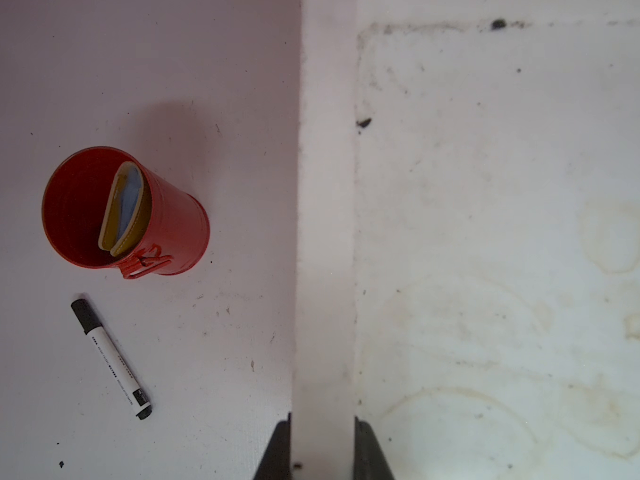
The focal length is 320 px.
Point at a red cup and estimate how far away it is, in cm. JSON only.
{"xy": [171, 247], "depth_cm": 29.3}
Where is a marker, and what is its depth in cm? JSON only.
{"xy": [92, 325], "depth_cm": 35.8}
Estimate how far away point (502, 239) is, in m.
0.10
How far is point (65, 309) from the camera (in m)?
0.37
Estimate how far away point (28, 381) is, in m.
0.37
